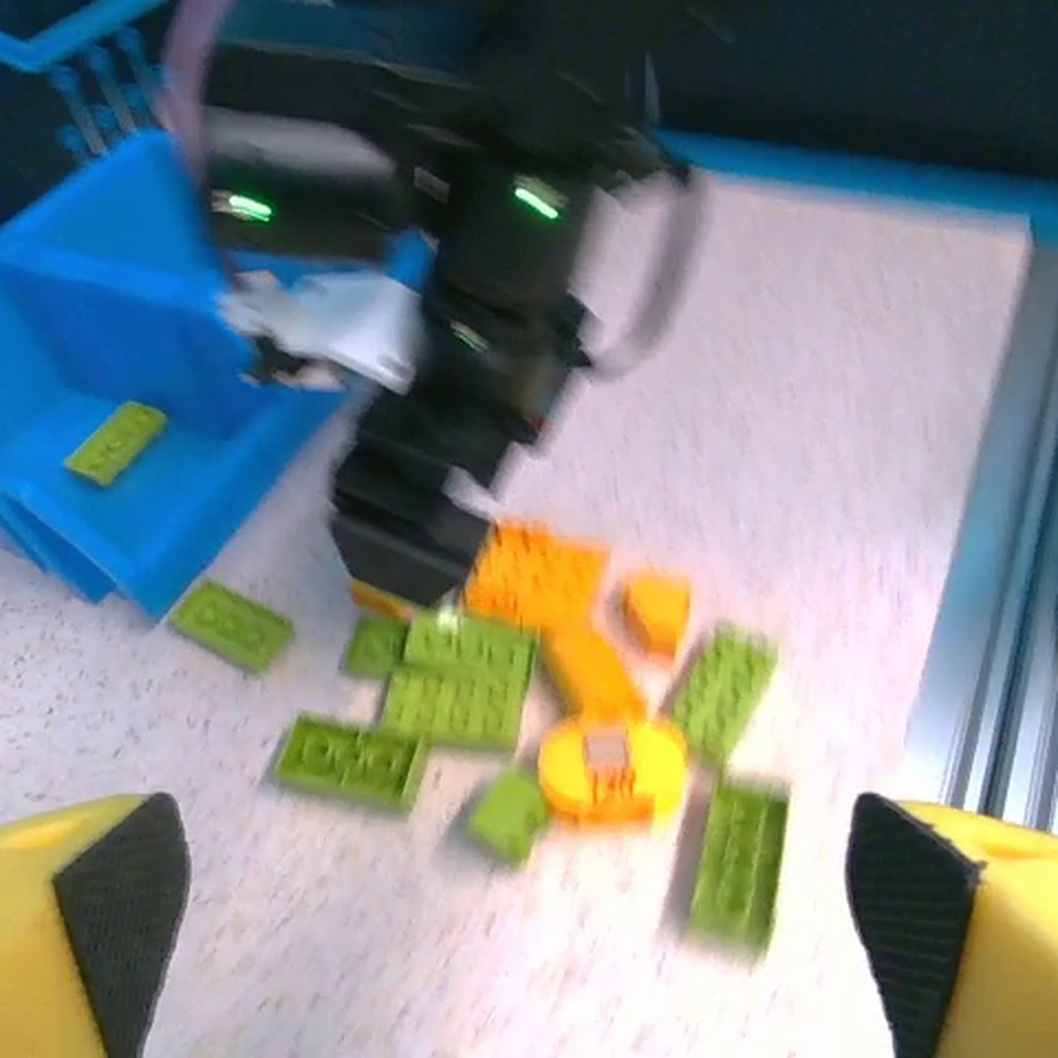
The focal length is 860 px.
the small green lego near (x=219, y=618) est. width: 3.4 cm
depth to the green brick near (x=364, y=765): 39.2 cm
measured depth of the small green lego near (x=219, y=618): 46.3 cm
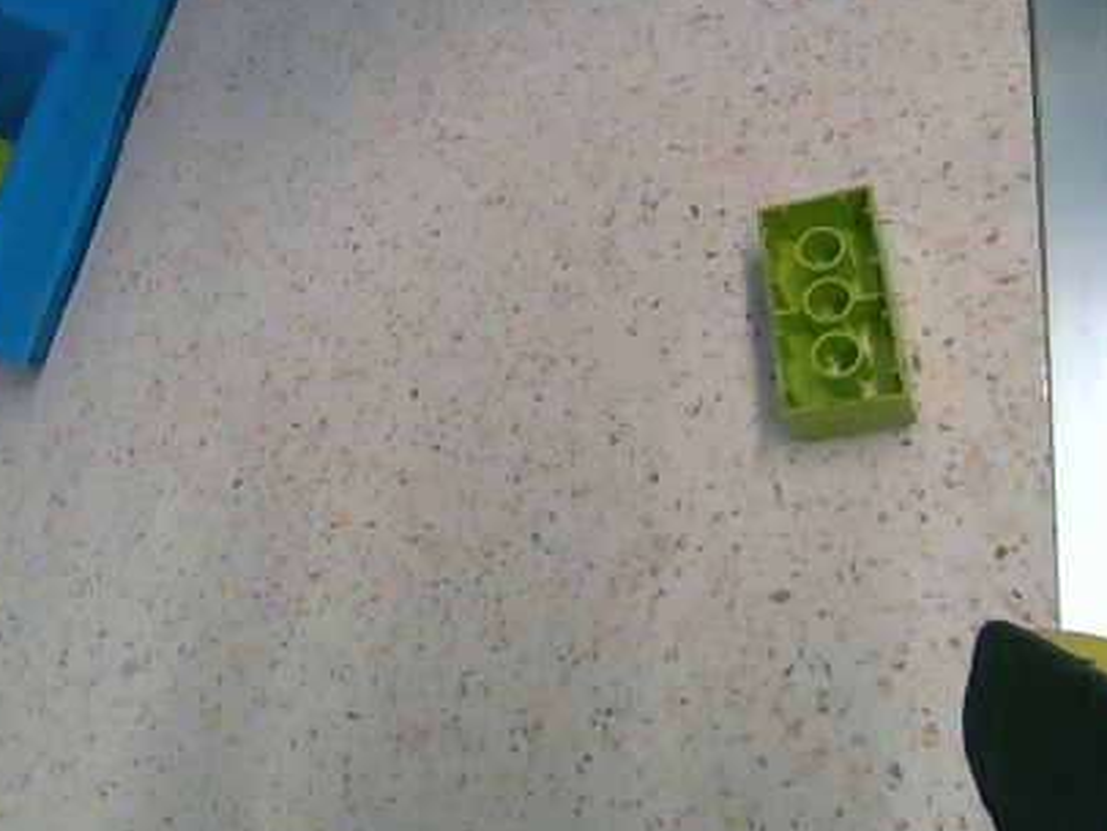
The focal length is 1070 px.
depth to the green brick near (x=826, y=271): 28.9 cm
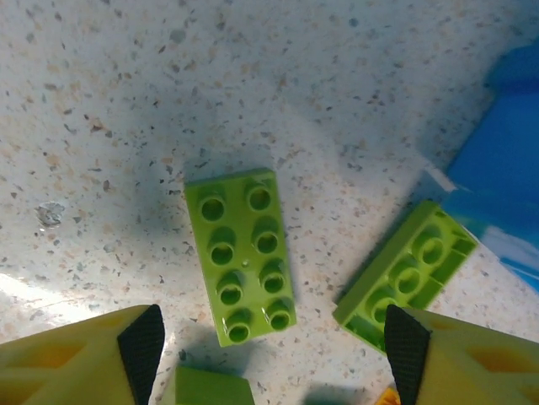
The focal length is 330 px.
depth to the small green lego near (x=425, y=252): 14.1 cm
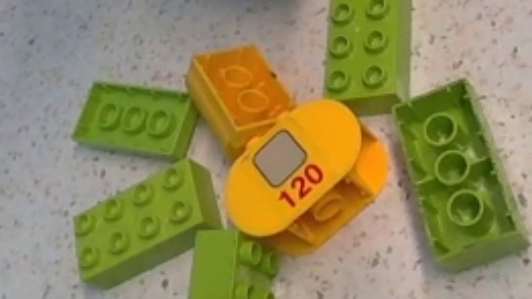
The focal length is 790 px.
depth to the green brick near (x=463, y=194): 28.3 cm
